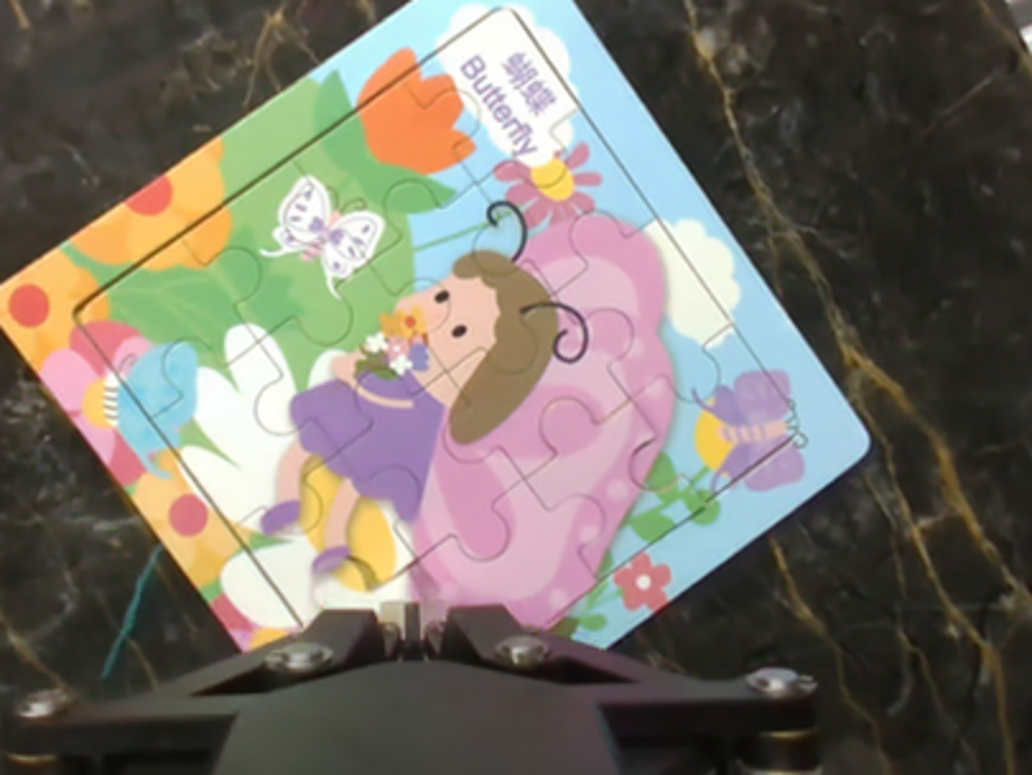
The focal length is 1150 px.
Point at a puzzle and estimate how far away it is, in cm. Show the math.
Location: (429, 368)
Edge pixels: (174, 556), (699, 190)
Span in the image = sqrt((699 - 174)^2 + (556 - 190)^2) = 640 px
Real span ≈ 14.7 cm
Depth = focal length * real span / span in the image = 1150 * 14.7 / 640 = 26.4 cm
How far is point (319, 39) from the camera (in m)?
0.27
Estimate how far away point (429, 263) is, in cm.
26.4
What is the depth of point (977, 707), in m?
0.28
